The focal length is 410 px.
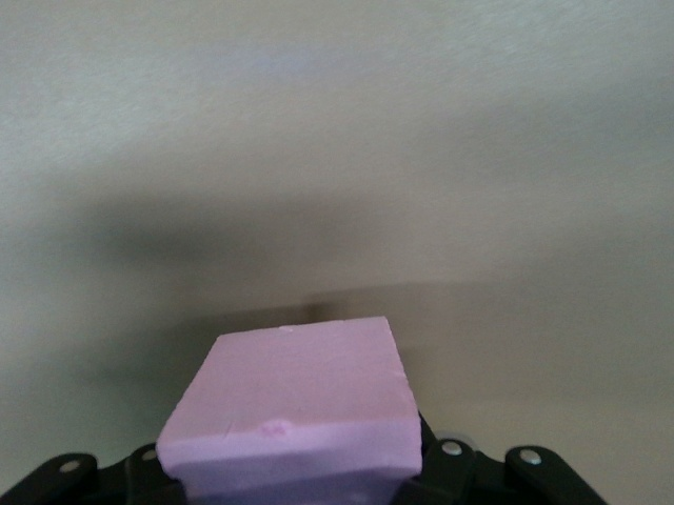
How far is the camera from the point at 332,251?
19.0 centimetres

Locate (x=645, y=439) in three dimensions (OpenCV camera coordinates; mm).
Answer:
(161, 98, 213)

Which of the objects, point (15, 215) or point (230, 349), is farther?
point (15, 215)

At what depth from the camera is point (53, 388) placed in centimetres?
22.1

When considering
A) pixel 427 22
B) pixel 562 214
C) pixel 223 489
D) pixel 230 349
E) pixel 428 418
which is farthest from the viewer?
pixel 428 418

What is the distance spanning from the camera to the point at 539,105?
16.6cm

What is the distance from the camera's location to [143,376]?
215 millimetres

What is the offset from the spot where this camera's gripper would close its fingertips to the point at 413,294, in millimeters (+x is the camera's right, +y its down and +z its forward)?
(46, -41, 30)

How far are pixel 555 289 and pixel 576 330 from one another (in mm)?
25

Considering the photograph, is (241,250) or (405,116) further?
(241,250)

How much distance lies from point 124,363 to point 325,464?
16.4 cm

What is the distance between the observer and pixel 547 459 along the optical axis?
0.104m

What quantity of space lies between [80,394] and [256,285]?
0.121m

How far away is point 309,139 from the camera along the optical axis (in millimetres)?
174

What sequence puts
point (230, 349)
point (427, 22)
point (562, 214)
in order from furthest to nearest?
point (562, 214), point (427, 22), point (230, 349)

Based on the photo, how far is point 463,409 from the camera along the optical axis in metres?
0.214

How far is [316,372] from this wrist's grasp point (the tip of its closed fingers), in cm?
5.8

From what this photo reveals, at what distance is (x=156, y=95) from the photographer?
172mm

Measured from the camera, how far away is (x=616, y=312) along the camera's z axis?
0.630 ft

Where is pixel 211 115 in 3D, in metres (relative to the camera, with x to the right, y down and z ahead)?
(-0.055, -0.059, 0.173)

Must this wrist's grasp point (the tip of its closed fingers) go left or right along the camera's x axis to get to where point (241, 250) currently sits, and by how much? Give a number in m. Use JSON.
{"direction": "left", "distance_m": 0.035}

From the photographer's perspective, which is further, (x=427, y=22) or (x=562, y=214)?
(x=562, y=214)

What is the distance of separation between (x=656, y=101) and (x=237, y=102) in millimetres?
171

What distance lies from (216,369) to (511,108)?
0.492 feet

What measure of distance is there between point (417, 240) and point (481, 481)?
10.5 centimetres

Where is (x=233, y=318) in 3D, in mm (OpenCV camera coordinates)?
(-53, 32, 203)

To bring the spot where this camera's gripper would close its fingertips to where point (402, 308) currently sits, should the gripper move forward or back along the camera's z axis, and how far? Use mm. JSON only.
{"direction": "forward", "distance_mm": 33}
